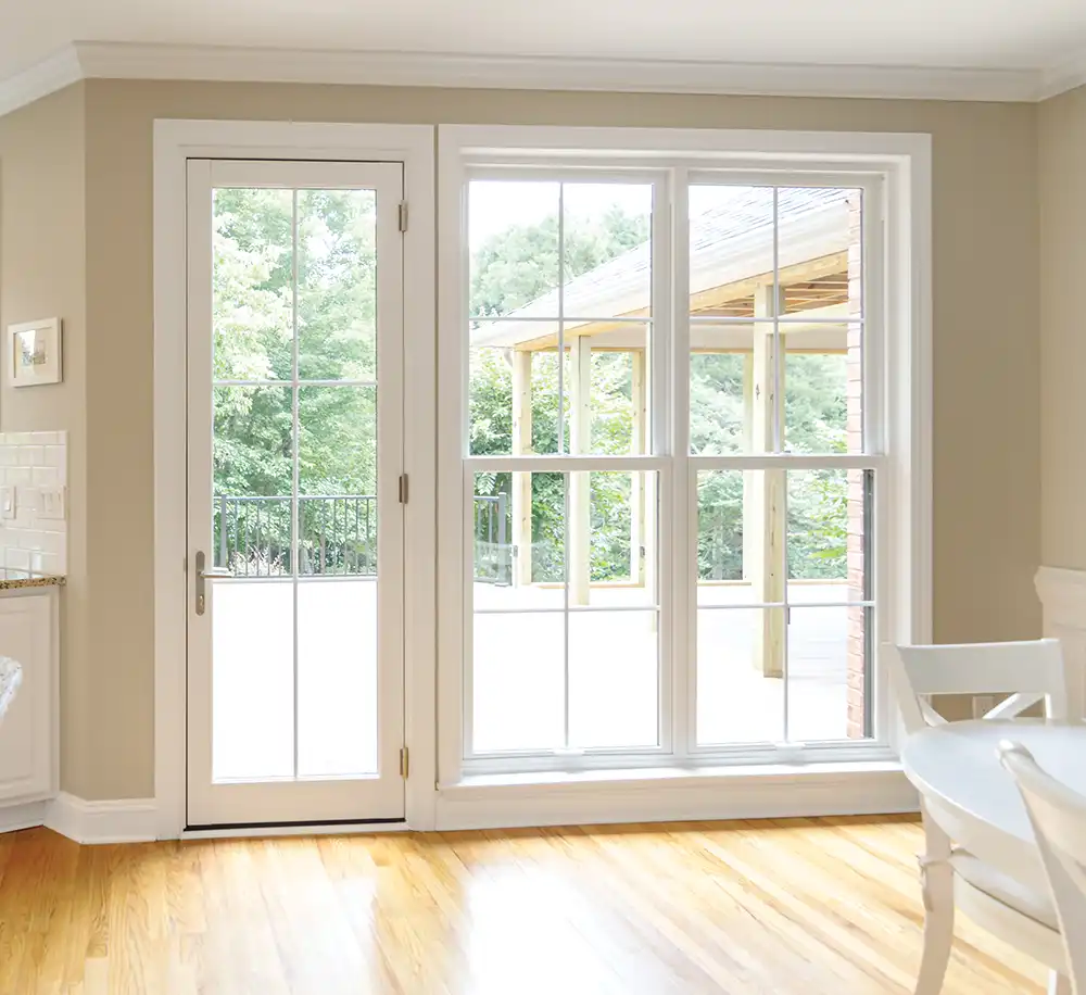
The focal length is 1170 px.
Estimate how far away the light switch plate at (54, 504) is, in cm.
404.3
